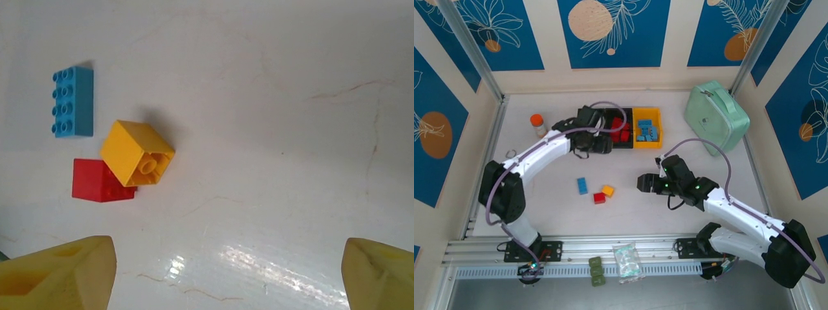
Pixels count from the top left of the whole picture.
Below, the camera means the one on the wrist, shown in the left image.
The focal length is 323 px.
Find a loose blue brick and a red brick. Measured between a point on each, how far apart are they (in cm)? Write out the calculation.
Loose blue brick: at (73, 102), depth: about 28.5 cm
Red brick: at (99, 182), depth: about 23.6 cm
Gap across the image: about 7.7 cm
Depth gap = 28.5 - 23.6 = 4.9 cm
Distance = sqrt(gap across the image^2 + depth gap^2) = sqrt(7.7^2 + 4.9^2) = 9.1 cm
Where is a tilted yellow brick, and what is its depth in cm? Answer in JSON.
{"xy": [137, 153], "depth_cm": 21.7}
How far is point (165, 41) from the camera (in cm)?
25.3
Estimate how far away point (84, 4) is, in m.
0.32
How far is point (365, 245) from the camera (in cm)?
8.4
